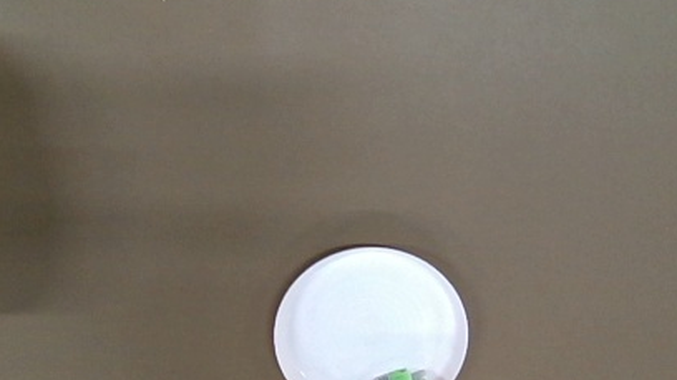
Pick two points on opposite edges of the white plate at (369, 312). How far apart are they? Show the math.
Physical span ≈ 18.4 cm
Edge pixels: (275, 350), (463, 311)
Span in the image = √((463 − 275)² + (350 − 311)²) = 192 px
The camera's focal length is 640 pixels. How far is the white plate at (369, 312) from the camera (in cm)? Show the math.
Depth = focal length × physical span ÷ span in the image = 640 × 18.4 ÷ 192 = 61.3 cm
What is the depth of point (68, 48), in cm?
54.3
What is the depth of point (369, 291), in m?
0.609
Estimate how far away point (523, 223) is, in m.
0.590
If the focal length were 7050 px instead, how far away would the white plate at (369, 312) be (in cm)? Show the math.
Depth = focal length × physical span ÷ span in the image = 7050 × 18.4 ÷ 192 = 675.6 cm
